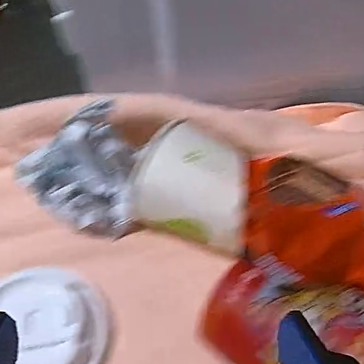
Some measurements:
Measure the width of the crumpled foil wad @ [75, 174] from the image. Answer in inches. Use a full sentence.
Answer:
The estimated width of the crumpled foil wad @ [75, 174] is 2.7in.
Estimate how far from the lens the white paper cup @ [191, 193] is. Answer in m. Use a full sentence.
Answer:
The camera is separated from the white paper cup @ [191, 193] by 0.218m.
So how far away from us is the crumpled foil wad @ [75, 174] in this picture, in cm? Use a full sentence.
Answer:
Looking through the camera, the crumpled foil wad @ [75, 174] is about 25.0cm away.
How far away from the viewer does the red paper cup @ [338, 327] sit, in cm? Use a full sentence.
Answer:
The camera sees the red paper cup @ [338, 327] at a depth of 14.2cm.
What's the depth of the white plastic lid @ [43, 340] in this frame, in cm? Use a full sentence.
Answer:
The camera is separated from the white plastic lid @ [43, 340] by 20.7cm.
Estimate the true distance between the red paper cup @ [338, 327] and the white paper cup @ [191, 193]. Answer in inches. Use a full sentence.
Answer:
distance from the red paper cup @ [338, 327] to the white paper cup @ [191, 193] is roughly 4.3in
